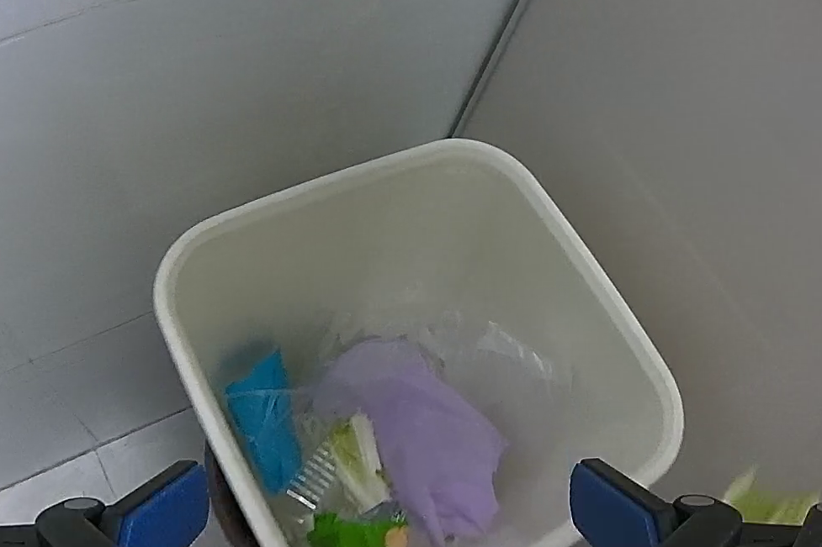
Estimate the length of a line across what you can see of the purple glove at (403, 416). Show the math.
Real size ≈ 14.7 cm
Endpoints: (347, 351), (492, 519)
Apparent size = √((492 - 347)² + (519 - 351)²) = 222 px
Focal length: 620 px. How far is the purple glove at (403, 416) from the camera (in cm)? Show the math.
Depth = focal length × real size / apparent size = 620 × 14.7 / 222 = 41.1 cm
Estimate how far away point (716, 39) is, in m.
0.23
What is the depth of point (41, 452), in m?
0.54
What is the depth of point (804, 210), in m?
0.23
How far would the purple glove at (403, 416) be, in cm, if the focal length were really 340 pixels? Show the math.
Depth = focal length × real size / apparent size = 340 × 14.7 / 222 = 22.5 cm
